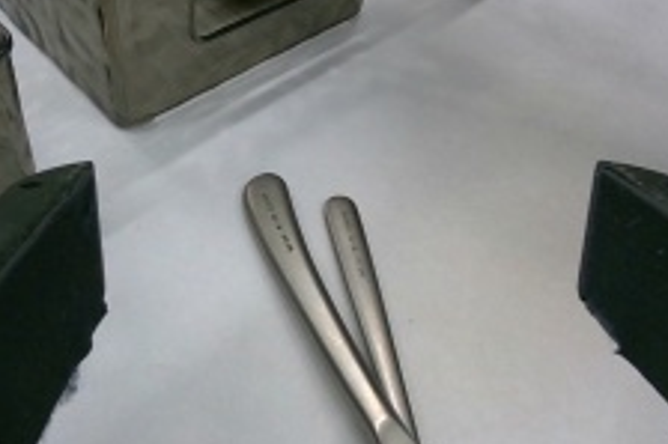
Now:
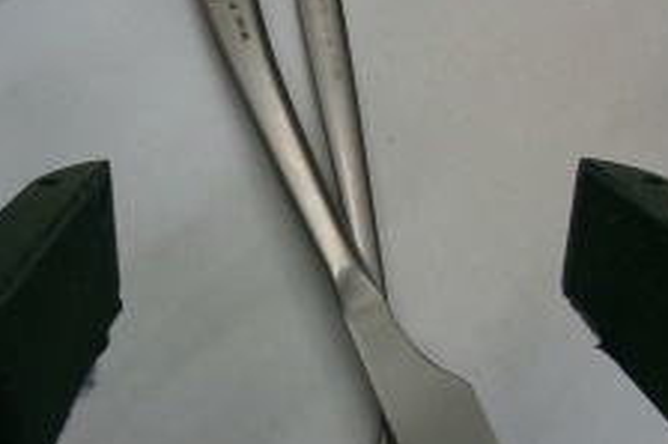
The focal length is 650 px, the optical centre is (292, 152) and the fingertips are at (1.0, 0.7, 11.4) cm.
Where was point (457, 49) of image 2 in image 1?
[455, 246]
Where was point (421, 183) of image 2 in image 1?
[439, 354]
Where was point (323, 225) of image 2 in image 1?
[362, 387]
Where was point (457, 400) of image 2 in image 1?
out of view
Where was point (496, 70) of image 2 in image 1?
[489, 260]
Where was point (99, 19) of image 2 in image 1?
[179, 244]
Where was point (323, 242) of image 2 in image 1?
[363, 400]
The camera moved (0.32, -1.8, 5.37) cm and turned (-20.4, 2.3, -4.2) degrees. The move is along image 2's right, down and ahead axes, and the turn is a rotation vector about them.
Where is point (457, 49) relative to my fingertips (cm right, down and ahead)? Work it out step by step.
Same point in image 1: (455, 246)
Lens distortion: small
Corrected for the turn = (455, 246) rotated by (20.4, -2.3, 4.2) degrees = (430, 23)
Shift in x = 430 − 457 = -27 px
Pixels from centre = 430 − 292 = 138 px
Depth = (focal length × move right − pixels from centre × move ahead) ÷ shift = (650 × 0.32 − 138 × 5.37) ÷ (-27) = (208 − 741.06) ÷ (-27) = -533.06 ÷ (-27) = 19.7 cm
Right of the camera = (x − centre x) × depth ÷ focal length = (457 − 292) × 19.7 ÷ 650 = 5.0 cm
Down from the camera = (y − centre y) × depth ÷ focal length = (49 − 152) × 19.7 ÷ 650 = -3.1 cm
Offset = (right, down, depth) − fingertips = (5.0, -3.1, 19.7) − (1.0, 0.7, 11.4) = (4.0, -3.8, 8.3) cm
If I closed now, would that point be between the fingertips? no
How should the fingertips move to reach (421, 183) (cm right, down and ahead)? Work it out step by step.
Same point in image 1: (439, 354)
Lens distortion: small
Corrected for the turn = (439, 354) rotated by (20.4, -2.3, 4.2) degrees = (399, 125)
Shift in y = 125 − 183 = -58 px
Pixels from centre = 125 − 152 = -27 px
Depth = (focal length × move down − pixels from centre × move ahead) ÷ shift = (650 × (-1.8) − (-27) × 5.37) ÷ (-58) = (-1170 − (-144.99)) ÷ (-58) = -1025.01 ÷ (-58) = 17.7 cm
Right of the camera = (x − centre x) × depth ÷ focal length = (421 − 292) × 17.7 ÷ 650 = 3.5 cm
Down from the camera = (y − centre y) × depth ÷ focal length = (183 − 152) × 17.7 ÷ 650 = 0.8 cm
Offset = (right, down, depth) − fingertips = (3.5, 0.8, 17.7) − (1.0, 0.7, 11.4) = (2.5, 0.1, 6.3) cm
If I closed now, would that point be between the fingertips? no
